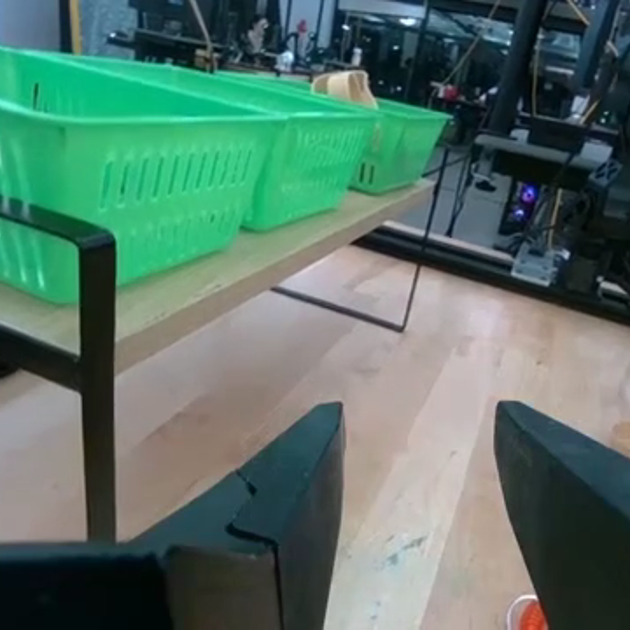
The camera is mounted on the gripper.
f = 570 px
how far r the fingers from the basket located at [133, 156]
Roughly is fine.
Estimated at 11cm.

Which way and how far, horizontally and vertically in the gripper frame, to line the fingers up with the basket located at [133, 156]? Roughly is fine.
Go 8cm to the left and 4cm up.

